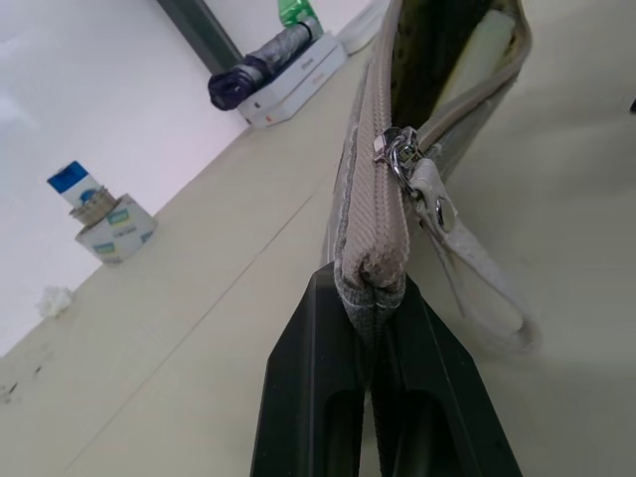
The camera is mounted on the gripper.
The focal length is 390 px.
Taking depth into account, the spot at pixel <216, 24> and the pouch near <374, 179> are 95.4 centimetres apart.
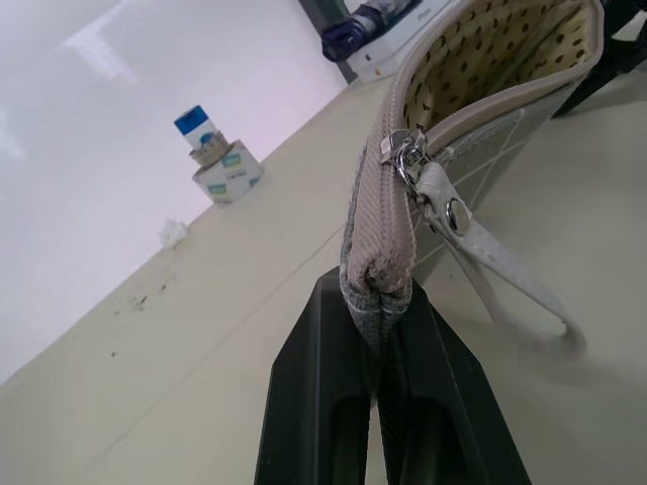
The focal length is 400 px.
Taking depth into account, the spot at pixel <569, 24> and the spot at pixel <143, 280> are 54.6 centimetres apart.
